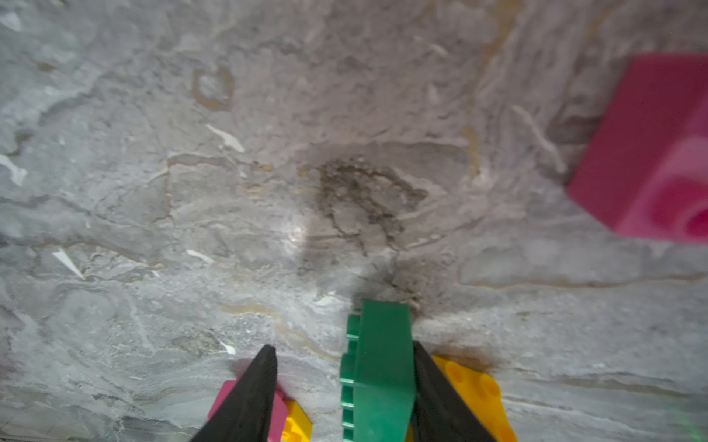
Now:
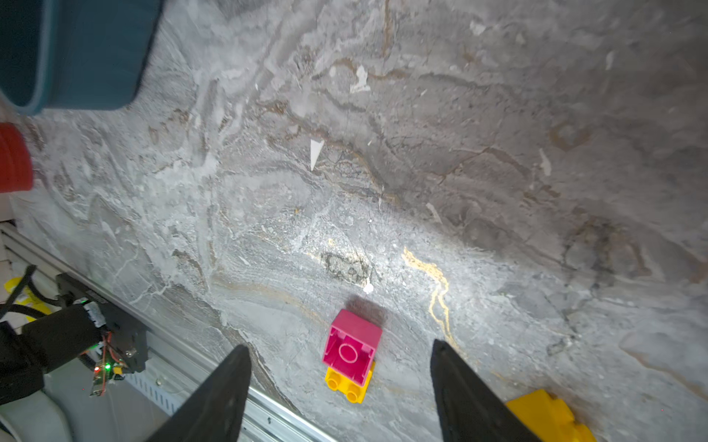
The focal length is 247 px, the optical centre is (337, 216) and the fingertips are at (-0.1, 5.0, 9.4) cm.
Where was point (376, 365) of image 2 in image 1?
[299, 402]
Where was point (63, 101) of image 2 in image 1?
out of view
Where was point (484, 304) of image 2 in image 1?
[320, 312]
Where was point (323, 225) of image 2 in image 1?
[146, 319]
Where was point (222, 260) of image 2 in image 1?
[124, 385]
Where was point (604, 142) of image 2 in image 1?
[251, 70]
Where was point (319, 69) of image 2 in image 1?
out of view
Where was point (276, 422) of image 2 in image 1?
out of view
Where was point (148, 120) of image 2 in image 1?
out of view
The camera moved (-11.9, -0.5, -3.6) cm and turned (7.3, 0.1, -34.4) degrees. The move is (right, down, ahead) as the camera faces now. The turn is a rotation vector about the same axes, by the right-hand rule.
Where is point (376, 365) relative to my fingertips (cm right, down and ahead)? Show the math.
In image 1: (299, 402)
Lens distortion: small
Corrected for the turn = (299, 402) rotated by (-7.3, -0.1, 34.4) degrees = (176, 392)
Disparity in x = 176 − 376 = -200 px
Pixels from centre = 176 − 337 = -161 px
Depth = (focal length × move right − pixels from centre × move ahead) ÷ disparity = (247 × (-11.9) − (-161) × (-3.6)) ÷ (-200) = (-2939.3 − 579.6) ÷ (-200) = -3518.9 ÷ (-200) = 17.6 cm
Right of the camera ≈ 2.8 cm
Down from the camera ≈ 10.0 cm
From the fingertips = (right, down, depth) − fingertips = (2.8, 10.0, 17.6) − (-0.1, 5.0, 9.4) = (2.9, 5.0, 8.2) cm
Between the fingers? no
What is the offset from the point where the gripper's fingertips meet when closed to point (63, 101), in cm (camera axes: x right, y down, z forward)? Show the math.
In image 1: out of view, so can't triangulate
Depth ≈ 17.7 cm
Right of the camera ≈ -19.7 cm
Down from the camera ≈ -7.9 cm
From the fingertips = (right, down, depth) − fingertips = (-19.7, -7.9, 17.7) − (-0.1, 5.0, 9.4) = (-19.6, -12.9, 8.3) cm
Between the fingers? no
